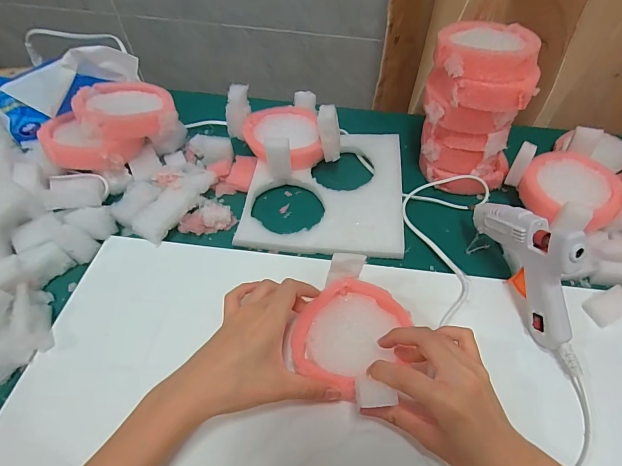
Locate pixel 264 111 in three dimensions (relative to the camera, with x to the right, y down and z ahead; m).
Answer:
(-0.057, -0.153, 0.488)

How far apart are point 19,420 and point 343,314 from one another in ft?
0.893

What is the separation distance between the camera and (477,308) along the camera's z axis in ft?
1.147

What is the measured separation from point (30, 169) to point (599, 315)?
596mm

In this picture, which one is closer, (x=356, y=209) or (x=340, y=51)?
(x=356, y=209)

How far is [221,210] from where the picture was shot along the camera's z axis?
16.73 inches

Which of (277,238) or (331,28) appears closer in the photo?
(277,238)

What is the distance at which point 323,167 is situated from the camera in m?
0.487

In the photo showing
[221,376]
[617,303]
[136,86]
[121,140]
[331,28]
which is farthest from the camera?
[331,28]

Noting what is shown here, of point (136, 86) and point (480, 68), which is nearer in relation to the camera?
point (480, 68)

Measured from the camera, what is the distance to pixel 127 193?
43.7 centimetres

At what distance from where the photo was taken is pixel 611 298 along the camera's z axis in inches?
13.37

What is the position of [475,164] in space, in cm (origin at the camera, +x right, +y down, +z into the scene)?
(19.0, -7.9, 42.4)

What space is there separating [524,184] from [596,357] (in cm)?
18.8

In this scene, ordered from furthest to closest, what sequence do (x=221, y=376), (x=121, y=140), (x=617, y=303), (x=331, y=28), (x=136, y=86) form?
(x=331, y=28) → (x=136, y=86) → (x=121, y=140) → (x=617, y=303) → (x=221, y=376)

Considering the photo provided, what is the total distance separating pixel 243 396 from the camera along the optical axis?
26.5 cm

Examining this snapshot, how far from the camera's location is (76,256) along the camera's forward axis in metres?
0.400

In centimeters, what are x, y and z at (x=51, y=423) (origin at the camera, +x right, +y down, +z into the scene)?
(-22.1, 16.4, 35.2)

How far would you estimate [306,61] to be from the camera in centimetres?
65.9

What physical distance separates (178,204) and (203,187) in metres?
0.035

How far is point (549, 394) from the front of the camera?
0.995 feet

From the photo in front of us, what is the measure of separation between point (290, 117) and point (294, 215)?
14.0 centimetres

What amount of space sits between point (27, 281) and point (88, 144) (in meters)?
0.159
